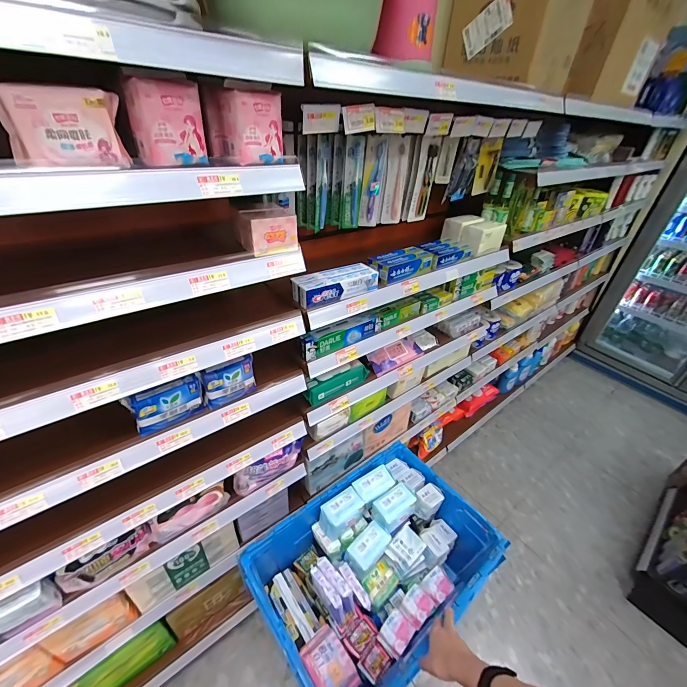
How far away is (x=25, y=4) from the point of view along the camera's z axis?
418mm

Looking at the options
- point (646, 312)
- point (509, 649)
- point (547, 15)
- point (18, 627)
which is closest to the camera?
point (18, 627)

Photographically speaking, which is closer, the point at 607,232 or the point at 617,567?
the point at 617,567

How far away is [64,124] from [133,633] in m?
1.236

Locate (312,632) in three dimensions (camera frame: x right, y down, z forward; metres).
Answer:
(-0.080, 0.739, 0.853)

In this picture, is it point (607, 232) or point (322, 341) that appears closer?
point (322, 341)

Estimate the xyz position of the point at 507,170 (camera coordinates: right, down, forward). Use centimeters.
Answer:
(56.9, -59.9, 115.4)

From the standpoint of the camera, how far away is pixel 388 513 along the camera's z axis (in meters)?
0.931

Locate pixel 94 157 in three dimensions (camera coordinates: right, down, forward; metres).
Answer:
(-0.314, -0.235, 0.421)

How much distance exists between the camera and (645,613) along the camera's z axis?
1.374 m

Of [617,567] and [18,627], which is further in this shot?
[617,567]

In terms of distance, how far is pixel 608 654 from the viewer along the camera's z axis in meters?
1.264

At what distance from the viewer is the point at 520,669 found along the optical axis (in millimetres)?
1253

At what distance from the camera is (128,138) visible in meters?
0.478

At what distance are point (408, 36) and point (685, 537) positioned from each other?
203.7cm

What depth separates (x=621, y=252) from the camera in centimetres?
220.0

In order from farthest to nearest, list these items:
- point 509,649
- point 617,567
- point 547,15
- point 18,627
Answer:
1. point 617,567
2. point 509,649
3. point 547,15
4. point 18,627

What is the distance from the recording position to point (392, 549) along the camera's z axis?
933 mm

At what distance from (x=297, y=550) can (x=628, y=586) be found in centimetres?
150.4

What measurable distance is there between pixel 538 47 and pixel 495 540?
1.291m

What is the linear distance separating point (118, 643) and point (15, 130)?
48.08 inches

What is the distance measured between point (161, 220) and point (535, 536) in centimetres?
200.7

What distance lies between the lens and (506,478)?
73.46 inches
